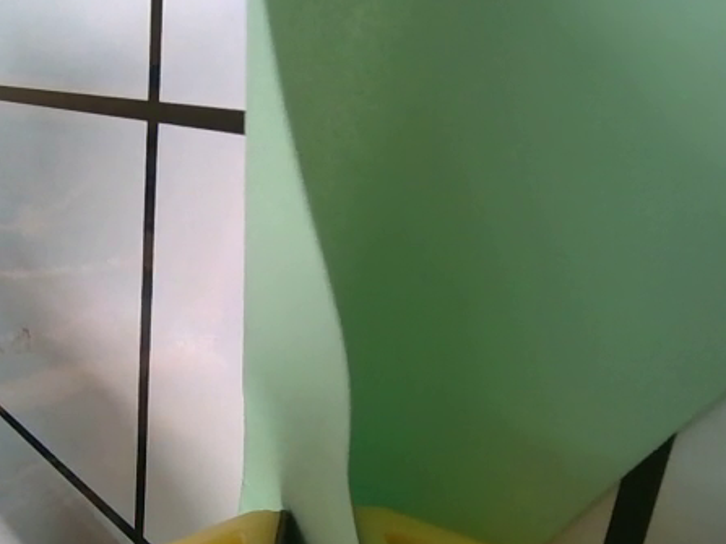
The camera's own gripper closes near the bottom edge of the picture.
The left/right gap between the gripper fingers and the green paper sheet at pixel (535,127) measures 23 mm right.
